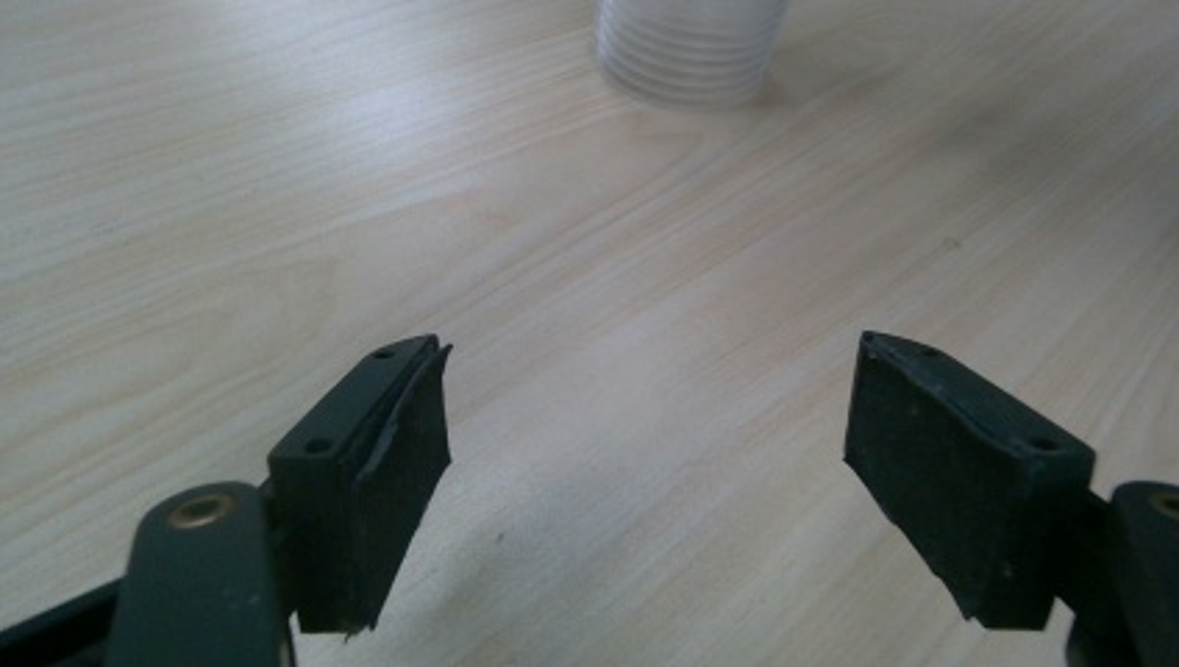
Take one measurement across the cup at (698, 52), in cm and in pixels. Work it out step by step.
Actual span ≈ 6.6 cm
Edge pixels: (596, 52), (771, 52)
Span in pixels = 771 − 596 = 175 px
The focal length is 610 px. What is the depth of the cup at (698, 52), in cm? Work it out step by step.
Distance = focal length × actual span ÷ span in pixels = 610 × 6.6 ÷ 175 = 23.0 cm
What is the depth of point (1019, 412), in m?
0.074
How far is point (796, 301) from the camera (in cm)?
18.2
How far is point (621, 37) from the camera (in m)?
0.221
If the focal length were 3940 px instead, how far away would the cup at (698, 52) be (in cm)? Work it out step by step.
Distance = focal length × actual span ÷ span in pixels = 3940 × 6.6 ÷ 175 = 148.6 cm
